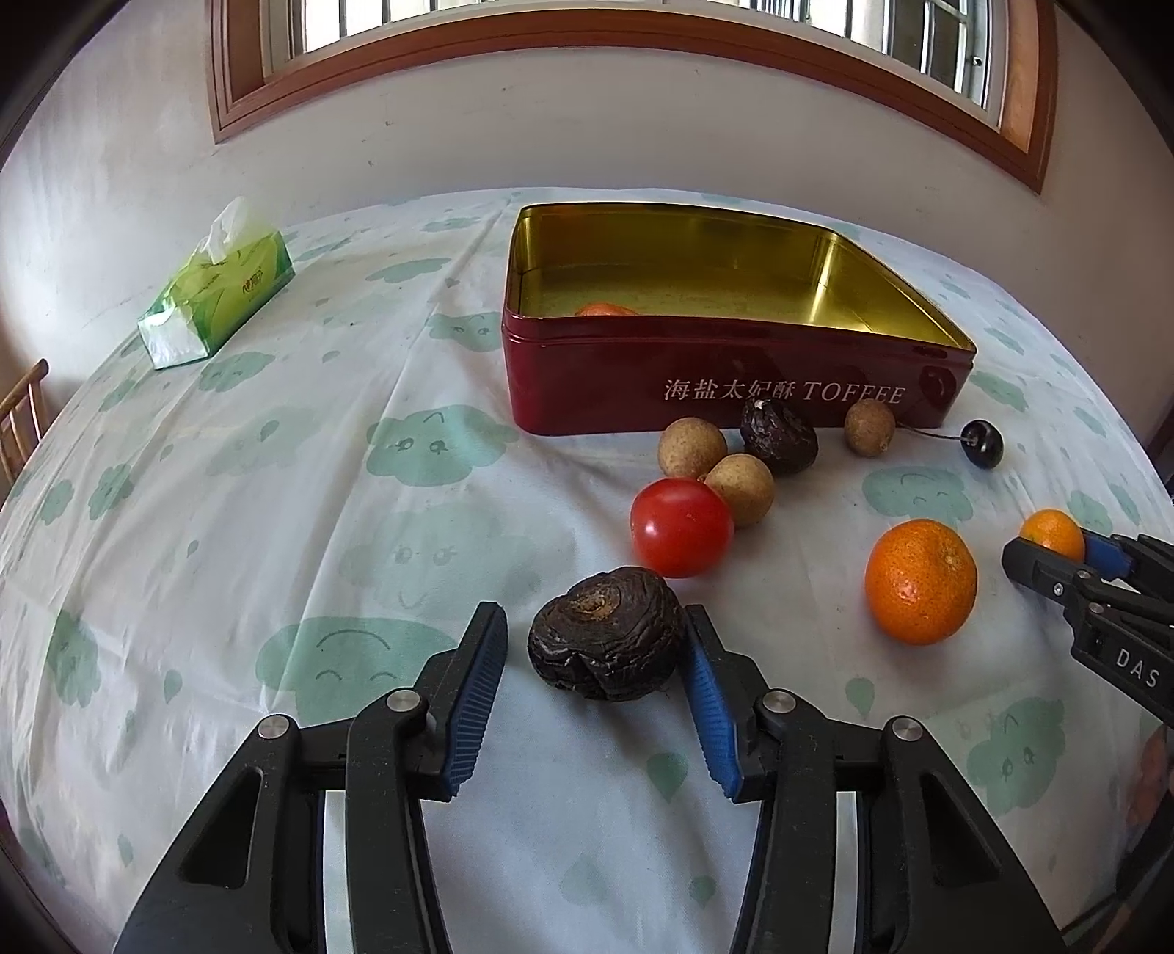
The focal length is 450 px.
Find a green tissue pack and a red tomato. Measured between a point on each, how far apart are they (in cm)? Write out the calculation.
Green tissue pack: pixel (238, 266), depth ≈ 24.8 cm
Red tomato: pixel (682, 528), depth ≈ 12.3 cm
Difference across the image ≈ 37.0 cm
Depth difference = 24.8 - 12.3 = 12.5 cm
Total distance = √(difference across the image² + depth difference²) = √(37.0² + 12.5²) = 39.1 cm
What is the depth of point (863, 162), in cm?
46.5
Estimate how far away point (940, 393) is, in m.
0.176
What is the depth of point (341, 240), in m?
0.382
